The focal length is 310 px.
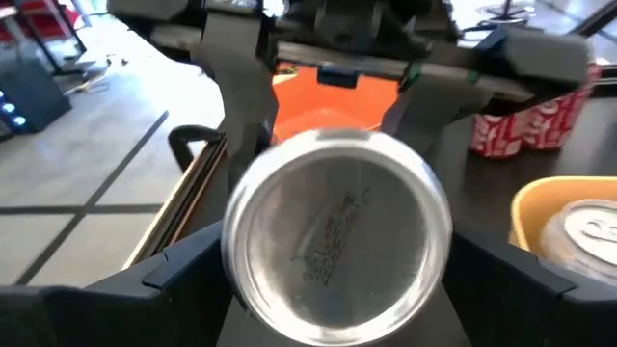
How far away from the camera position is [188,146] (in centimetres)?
56.4

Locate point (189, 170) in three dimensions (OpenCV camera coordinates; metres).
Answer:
(-0.192, -0.010, 0.489)

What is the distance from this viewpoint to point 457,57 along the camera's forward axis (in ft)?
0.424

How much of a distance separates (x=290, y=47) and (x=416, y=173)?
8.4 cm

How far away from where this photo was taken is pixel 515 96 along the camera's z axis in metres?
0.126

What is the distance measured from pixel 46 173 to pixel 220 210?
2.386m

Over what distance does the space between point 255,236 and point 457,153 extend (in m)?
0.443

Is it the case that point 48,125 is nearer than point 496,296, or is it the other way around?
point 496,296

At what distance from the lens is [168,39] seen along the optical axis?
0.130 metres

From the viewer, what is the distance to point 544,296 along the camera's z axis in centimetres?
6.0

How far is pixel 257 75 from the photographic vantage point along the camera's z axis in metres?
0.115

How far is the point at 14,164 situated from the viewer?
2262 millimetres

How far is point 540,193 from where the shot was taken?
8.16 inches

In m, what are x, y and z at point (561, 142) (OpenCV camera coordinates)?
(0.333, -0.046, 0.411)

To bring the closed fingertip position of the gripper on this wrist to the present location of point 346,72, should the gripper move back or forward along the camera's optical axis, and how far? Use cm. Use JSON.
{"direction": "forward", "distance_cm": 2.7}

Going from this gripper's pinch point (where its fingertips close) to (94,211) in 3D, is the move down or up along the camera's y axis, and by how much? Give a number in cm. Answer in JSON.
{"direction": "down", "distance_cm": 18.0}

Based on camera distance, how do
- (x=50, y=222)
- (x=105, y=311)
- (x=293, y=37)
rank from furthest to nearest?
(x=50, y=222), (x=293, y=37), (x=105, y=311)

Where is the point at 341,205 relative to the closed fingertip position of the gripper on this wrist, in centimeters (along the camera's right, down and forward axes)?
(-0.2, -1.2, -3.0)

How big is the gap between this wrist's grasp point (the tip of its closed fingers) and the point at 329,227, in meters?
0.030

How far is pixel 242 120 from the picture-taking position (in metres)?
0.121

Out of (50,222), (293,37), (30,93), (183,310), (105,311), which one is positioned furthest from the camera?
(30,93)

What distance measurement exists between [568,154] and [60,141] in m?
3.115

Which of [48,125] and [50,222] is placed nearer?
[50,222]

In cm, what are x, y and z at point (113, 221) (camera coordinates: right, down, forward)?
(-106.8, 24.0, 166.7)

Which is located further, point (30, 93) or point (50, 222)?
point (30, 93)

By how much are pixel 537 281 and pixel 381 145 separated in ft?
0.141

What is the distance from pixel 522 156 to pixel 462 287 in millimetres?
431
